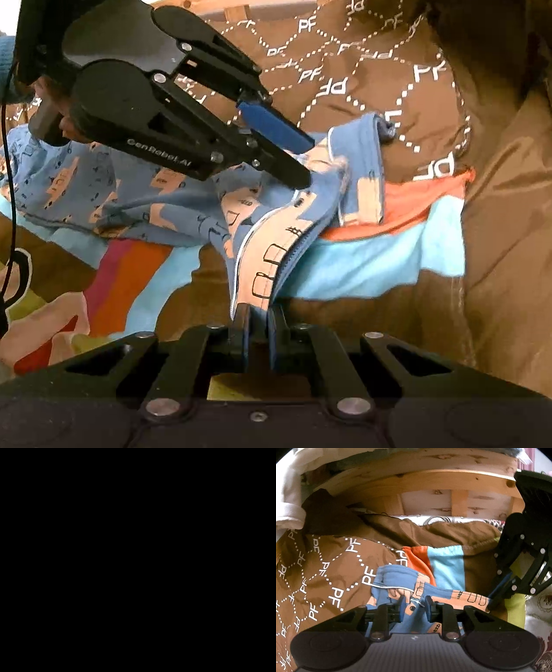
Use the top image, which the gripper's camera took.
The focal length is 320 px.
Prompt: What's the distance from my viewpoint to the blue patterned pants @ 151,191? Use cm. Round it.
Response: Roughly 33 centimetres.

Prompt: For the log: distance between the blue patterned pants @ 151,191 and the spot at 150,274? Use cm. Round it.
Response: Roughly 10 centimetres.

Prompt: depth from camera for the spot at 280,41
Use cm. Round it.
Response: Roughly 47 centimetres.

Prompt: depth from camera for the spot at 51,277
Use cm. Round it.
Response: Roughly 30 centimetres.

